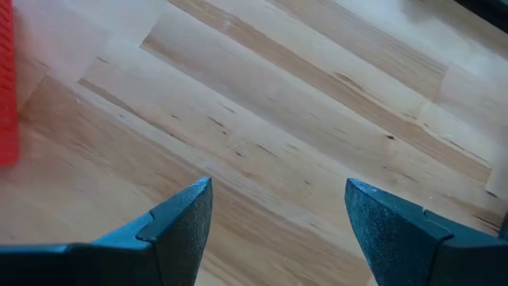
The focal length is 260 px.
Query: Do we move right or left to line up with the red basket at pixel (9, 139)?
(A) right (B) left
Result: (B) left
